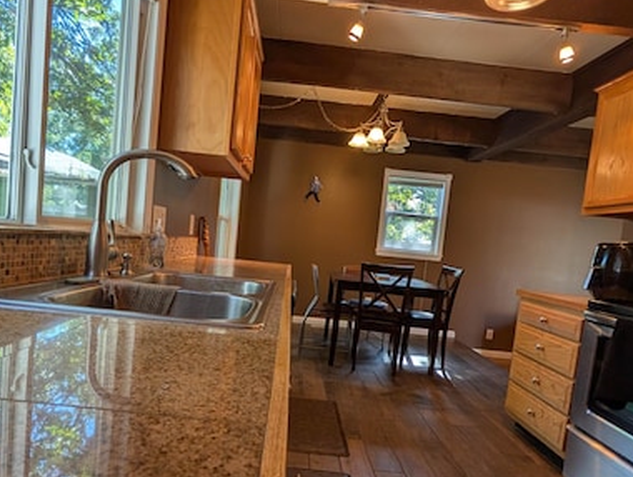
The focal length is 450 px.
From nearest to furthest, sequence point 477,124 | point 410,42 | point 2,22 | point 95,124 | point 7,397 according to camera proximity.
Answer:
1. point 7,397
2. point 2,22
3. point 95,124
4. point 410,42
5. point 477,124

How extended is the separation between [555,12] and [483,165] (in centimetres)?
349

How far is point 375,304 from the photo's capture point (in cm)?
404

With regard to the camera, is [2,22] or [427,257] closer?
[2,22]

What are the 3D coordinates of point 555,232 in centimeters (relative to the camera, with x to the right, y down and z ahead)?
(298, -5, 579)

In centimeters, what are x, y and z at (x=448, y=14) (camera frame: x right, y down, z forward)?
(66, -111, 236)

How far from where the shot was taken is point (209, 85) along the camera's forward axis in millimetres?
1996

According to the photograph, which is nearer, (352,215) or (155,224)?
(155,224)

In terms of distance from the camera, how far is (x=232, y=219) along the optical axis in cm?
482

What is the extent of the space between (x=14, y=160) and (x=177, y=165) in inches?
17.6

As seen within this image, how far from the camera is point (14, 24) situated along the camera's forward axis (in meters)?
1.18

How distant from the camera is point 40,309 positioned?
85 cm

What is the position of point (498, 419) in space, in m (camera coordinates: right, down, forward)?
(1.22, 1.23, 2.99)

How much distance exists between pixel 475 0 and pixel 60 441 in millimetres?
2588

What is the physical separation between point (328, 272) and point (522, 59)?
10.4ft

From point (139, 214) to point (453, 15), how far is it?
1850 mm

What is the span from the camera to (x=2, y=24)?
1.13 metres

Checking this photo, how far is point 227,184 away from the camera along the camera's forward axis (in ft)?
15.6

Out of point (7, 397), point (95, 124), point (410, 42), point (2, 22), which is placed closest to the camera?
point (7, 397)

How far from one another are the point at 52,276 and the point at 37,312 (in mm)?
466

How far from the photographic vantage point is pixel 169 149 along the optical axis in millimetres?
2007

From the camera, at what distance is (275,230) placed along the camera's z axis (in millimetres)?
5597

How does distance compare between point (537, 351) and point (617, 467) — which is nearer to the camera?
point (617, 467)
